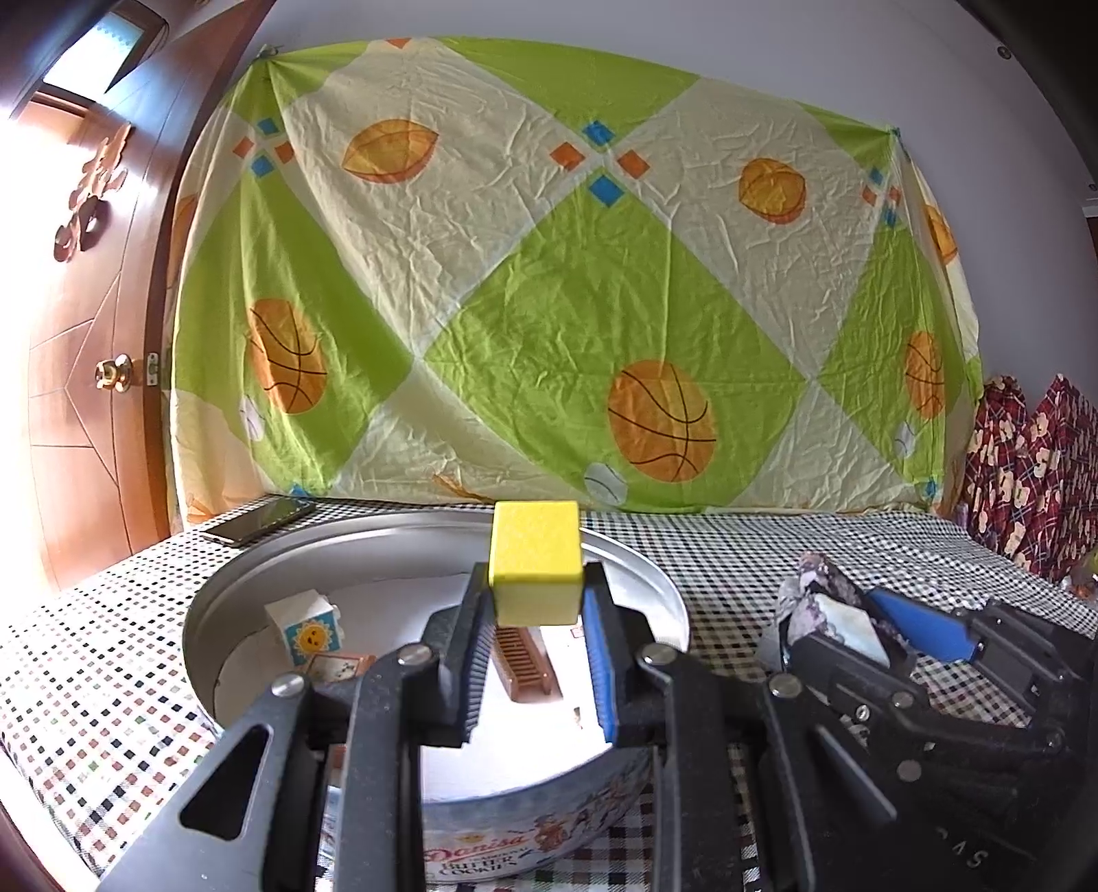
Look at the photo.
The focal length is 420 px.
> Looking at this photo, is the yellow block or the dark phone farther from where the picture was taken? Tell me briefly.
The farther one is the dark phone.
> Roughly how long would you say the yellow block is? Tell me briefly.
3.6 centimeters end to end.
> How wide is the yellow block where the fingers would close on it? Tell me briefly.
It's about 2.4 centimeters across.
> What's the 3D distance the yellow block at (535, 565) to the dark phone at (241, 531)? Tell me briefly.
Just about 44.2 centimeters.
